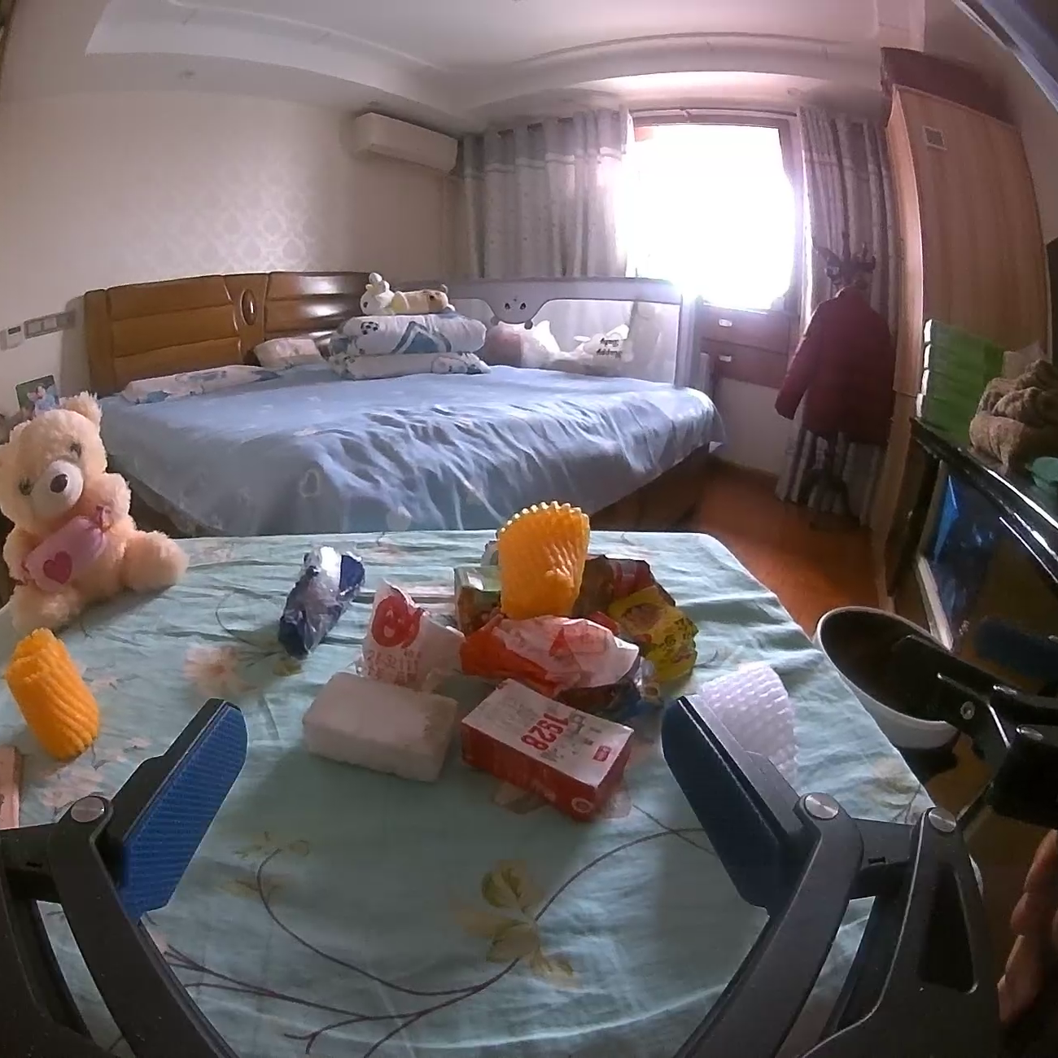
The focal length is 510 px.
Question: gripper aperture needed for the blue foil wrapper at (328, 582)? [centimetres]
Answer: 4.3 centimetres

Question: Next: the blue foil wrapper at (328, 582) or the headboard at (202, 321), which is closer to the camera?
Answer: The blue foil wrapper

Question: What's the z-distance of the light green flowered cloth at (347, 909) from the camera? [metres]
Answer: 0.185 metres

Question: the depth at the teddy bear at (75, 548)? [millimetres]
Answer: 354 millimetres

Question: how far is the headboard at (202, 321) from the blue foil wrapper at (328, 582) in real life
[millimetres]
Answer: 2304 millimetres

